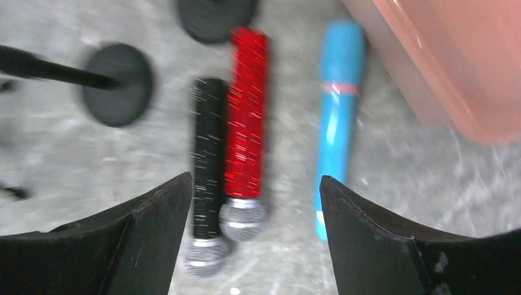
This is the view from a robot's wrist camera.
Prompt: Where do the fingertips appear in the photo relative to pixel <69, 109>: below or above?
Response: below

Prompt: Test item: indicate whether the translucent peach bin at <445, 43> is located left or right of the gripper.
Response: right

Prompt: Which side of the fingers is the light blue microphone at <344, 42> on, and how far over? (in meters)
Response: right by 0.085 m

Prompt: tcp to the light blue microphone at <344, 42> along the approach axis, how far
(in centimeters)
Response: 17.2 cm

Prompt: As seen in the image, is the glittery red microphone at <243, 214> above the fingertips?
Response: no

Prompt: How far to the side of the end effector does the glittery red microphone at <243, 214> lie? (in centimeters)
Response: left by 1.8 cm

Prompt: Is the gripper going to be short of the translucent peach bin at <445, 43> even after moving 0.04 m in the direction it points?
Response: yes

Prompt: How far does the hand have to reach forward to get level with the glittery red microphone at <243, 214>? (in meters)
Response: 0.048 m

